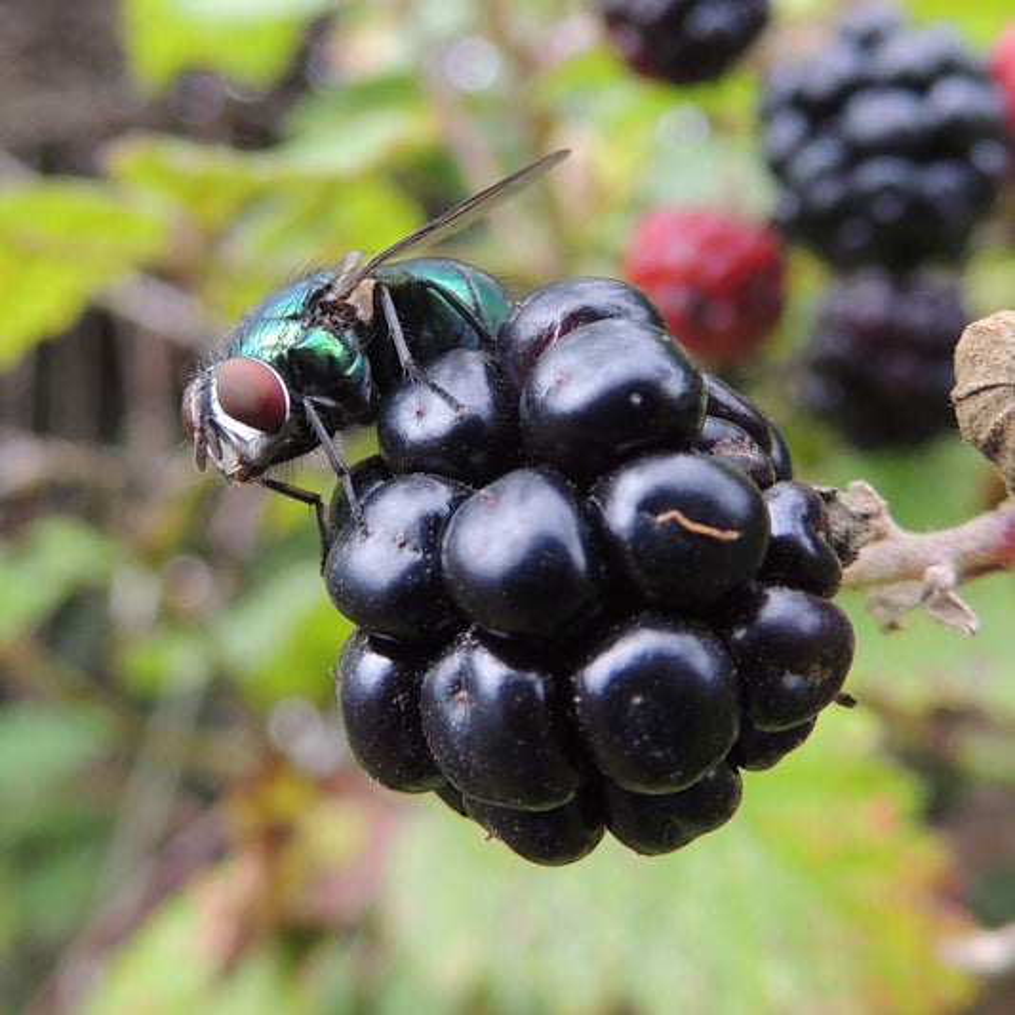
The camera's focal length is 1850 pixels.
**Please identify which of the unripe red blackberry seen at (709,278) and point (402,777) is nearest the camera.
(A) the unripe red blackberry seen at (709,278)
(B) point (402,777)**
B

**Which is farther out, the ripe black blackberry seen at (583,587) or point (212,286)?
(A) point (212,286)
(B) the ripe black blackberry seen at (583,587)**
A

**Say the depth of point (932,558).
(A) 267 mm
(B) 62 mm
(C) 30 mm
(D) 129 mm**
B

